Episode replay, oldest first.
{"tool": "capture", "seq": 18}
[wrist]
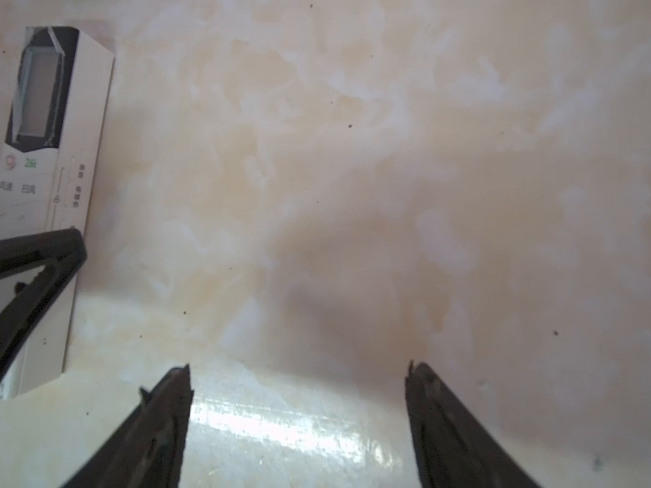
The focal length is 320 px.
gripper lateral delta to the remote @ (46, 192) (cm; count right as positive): -10.7
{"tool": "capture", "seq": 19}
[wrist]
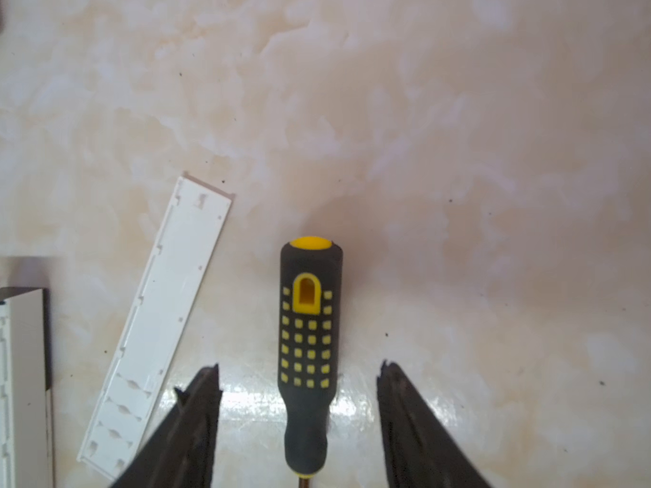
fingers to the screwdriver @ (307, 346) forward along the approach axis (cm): 2.6
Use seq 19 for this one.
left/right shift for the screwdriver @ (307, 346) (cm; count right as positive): 0.6
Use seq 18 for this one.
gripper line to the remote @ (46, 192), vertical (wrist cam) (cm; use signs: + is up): 2.8
